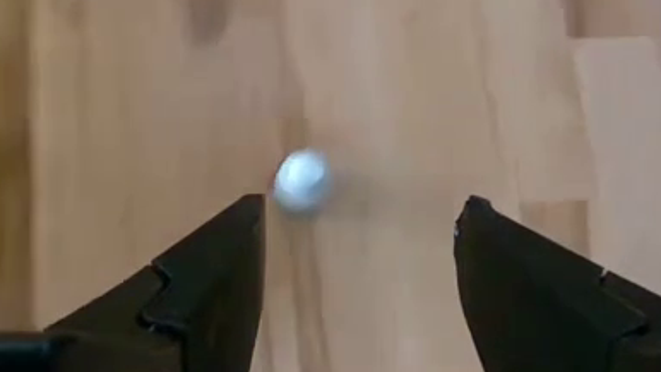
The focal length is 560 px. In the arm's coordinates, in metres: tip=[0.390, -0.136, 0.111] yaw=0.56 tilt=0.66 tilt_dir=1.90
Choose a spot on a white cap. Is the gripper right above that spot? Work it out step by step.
White cap: at (302, 179)
Spot straight below the gripper: (296, 263)
Offset right in the image ~ -0.005 m
Offset up in the image ~ 0.024 m
Image right, in the arm's axes = (cos(yaw), sin(yaw)) = (cos(0.56), sin(0.56)) = (0.847, 0.531)
Image up, in the arm's axes = (-sin(yaw), cos(yaw)) = (-0.531, 0.847)
Move = offset right * image right + offset up * image up = -0.005 * (0.847, 0.531) + 0.024 * (-0.531, 0.847) = (-0.017, 0.018) m
Goal = tip + move = (0.390, -0.136) + (-0.017, 0.018) = (0.373, -0.118) m
Length of the move = sqrt((-0.017)**2 + 0.018**2) = 0.025 m
Lined up (within 0.02 m)? 0.025 >= 0.02, so no
